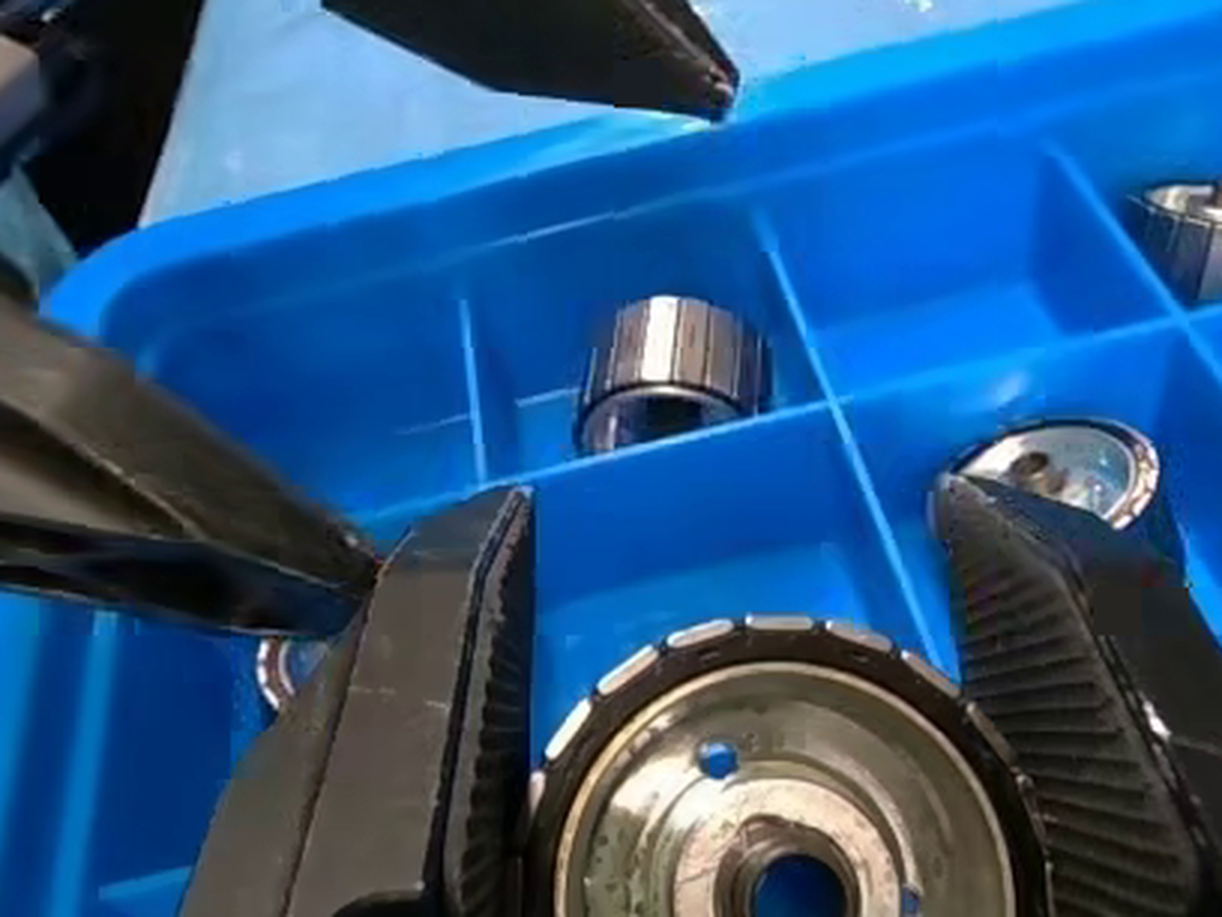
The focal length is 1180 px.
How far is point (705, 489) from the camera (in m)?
0.181
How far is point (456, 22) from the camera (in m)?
0.131
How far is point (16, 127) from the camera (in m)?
0.118
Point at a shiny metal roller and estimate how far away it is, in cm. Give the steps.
Pixel: (678, 367)
Opposite edges: (584, 385), (764, 342)
Span in the image = sqrt((764 - 584)^2 + (385 - 342)^2) = 185 px
Real span: about 3.2 cm
Distance = focal length * real span / span in the image = 1180 * 3.2 / 185 = 20.4 cm
